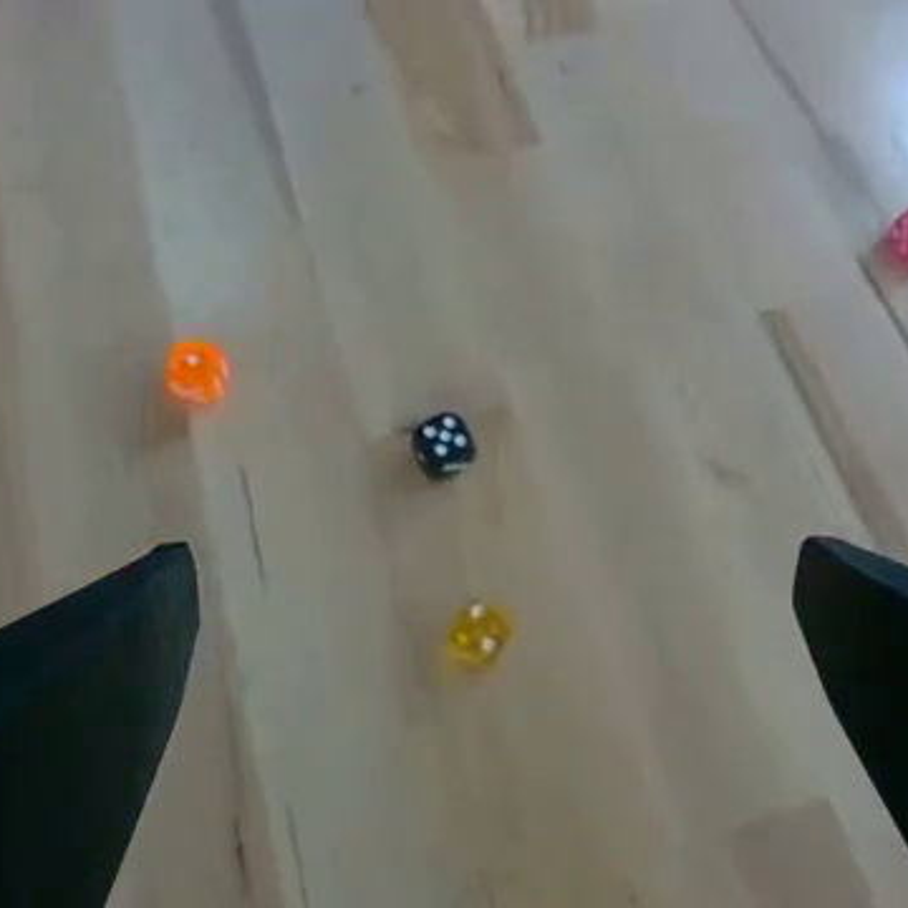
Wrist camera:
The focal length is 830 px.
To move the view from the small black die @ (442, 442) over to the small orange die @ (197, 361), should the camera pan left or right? left
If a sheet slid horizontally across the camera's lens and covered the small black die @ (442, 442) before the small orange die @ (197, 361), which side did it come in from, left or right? right
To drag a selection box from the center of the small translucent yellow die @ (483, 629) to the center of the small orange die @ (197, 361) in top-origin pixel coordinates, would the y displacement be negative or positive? negative
